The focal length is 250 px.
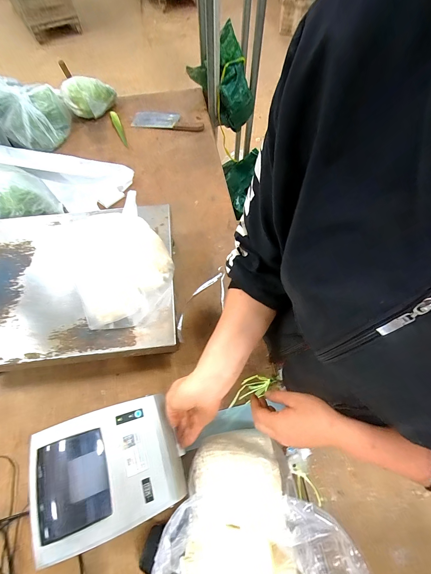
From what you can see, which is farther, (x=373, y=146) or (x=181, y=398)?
(x=181, y=398)

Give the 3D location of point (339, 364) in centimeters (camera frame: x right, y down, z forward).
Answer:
(12.6, 8.0, 25.6)

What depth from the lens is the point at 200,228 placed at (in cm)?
81.3

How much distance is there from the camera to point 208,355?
1.317 feet

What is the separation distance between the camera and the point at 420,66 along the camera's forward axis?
0.517 ft

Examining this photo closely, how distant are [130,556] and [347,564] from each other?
0.391 metres

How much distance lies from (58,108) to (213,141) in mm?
573

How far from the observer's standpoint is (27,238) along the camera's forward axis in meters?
0.640

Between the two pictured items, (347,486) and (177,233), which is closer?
(177,233)

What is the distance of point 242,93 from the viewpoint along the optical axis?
3.244ft

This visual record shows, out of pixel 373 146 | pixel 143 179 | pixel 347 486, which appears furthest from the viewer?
pixel 347 486

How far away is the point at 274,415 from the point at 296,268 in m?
0.245

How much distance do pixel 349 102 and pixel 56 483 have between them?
0.614 metres

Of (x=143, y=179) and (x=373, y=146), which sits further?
(x=143, y=179)

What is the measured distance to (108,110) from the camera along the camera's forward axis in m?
1.055

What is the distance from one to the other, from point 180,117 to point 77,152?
0.416 m

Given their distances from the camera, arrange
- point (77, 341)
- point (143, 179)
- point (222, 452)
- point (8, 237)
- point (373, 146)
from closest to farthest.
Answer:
point (373, 146), point (222, 452), point (77, 341), point (8, 237), point (143, 179)

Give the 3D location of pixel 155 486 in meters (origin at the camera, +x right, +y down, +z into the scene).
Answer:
(-0.095, 0.316, 0.391)

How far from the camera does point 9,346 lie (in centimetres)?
51.8

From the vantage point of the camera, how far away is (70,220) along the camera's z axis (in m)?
0.670

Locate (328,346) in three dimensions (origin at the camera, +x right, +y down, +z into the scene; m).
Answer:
(0.115, 0.062, 0.258)

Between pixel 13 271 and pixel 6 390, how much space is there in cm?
28.0

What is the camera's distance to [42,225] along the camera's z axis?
657 millimetres
